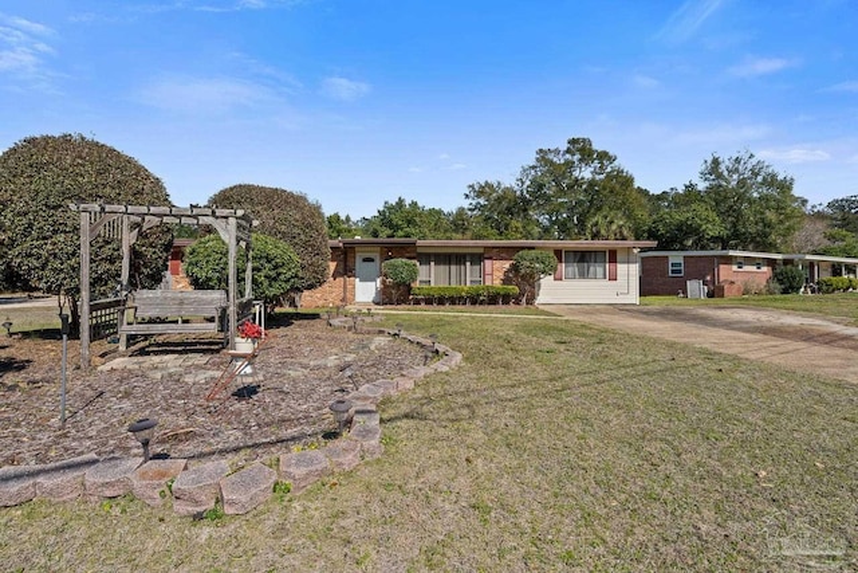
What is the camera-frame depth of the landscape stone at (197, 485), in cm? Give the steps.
Edge pixels: (175, 511), (226, 462)
True span parallel to the image plane: about 37.3 cm
Span in pixels = sqrt((226 - 175)^2 + (511 - 462)^2) = 71 px
Focal length: about 420 px
Depth = focal length * true span / span in pixels = 420 * 37.3 / 71 = 220.6 cm
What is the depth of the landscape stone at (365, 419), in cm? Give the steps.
Edge pixels: (351, 420), (379, 414)
True span parallel to the image plane: about 21.7 cm
Span in pixels = sqrt((379 - 351)^2 + (420 - 414)^2) = 29 px
Depth = focal length * true span / span in pixels = 420 * 21.7 / 29 = 314.3 cm
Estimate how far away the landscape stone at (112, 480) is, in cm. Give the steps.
Edge pixels: (84, 475), (137, 469)
True span parallel to the image plane: about 29.4 cm
Span in pixels = sqrt((137 - 84)^2 + (475 - 469)^2) = 53 px
Depth = focal length * true span / span in pixels = 420 * 29.4 / 53 = 233.0 cm
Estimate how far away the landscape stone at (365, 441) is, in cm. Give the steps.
Edge pixels: (365, 423), (365, 458)
True span parallel to the image plane: about 24.5 cm
Span in pixels = 458 - 423 = 35 px
Depth = focal length * true span / span in pixels = 420 * 24.5 / 35 = 294.0 cm
